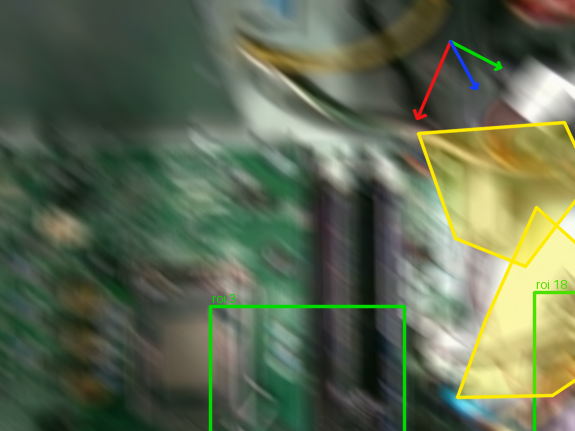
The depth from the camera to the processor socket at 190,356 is 20.3 cm.
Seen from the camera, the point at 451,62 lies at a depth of 22.6 cm.
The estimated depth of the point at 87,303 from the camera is 20.6 cm.
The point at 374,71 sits 22.7 cm from the camera.
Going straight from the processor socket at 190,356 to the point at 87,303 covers 4.9 cm.
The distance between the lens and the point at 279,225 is 21.2 cm.
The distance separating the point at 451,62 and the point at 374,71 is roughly 3.7 cm.
